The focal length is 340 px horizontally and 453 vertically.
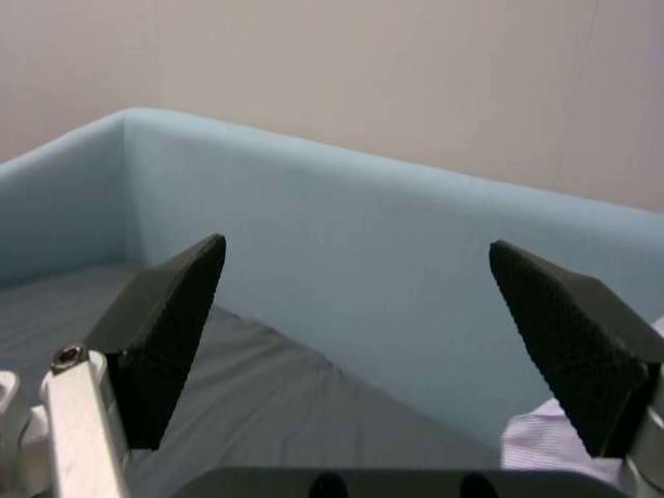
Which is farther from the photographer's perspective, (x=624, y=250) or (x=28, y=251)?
(x=28, y=251)

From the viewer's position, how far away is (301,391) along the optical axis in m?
0.635

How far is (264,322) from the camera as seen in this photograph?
89.4 cm

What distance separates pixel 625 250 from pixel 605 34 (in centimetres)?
30.2

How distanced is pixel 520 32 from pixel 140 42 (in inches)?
43.47

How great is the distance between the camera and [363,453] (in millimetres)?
537

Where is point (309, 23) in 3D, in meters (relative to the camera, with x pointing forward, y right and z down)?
(0.837, -0.045, -0.430)

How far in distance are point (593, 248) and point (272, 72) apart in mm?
782

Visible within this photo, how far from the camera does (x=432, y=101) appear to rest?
751 mm

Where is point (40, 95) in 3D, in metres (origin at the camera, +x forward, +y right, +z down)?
(1.387, -1.189, -0.489)

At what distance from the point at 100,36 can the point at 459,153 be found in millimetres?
1239

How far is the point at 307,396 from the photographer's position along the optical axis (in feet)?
2.057

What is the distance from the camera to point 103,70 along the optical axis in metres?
1.198

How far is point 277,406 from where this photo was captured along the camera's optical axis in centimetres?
59.0

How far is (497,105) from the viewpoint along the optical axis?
69.8cm

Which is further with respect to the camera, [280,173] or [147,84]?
[147,84]

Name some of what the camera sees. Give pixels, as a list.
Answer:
- shirt (540, 447)

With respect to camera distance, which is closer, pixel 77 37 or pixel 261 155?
pixel 261 155
